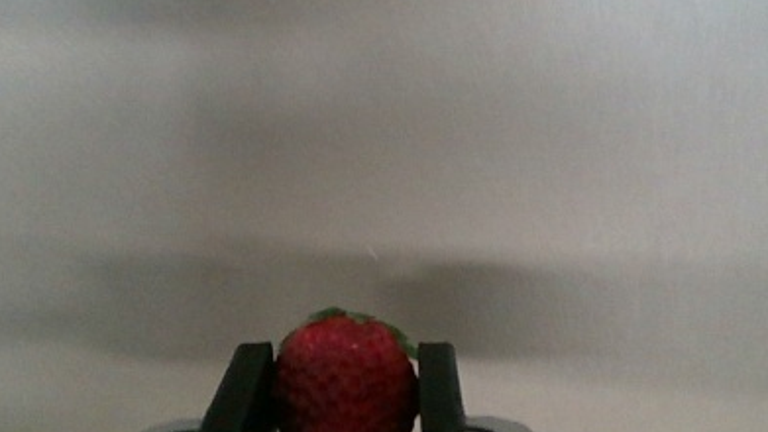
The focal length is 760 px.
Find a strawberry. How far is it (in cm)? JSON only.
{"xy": [344, 383], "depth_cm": 14.2}
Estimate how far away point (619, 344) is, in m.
0.191
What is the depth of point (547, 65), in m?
0.176
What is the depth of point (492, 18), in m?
0.174
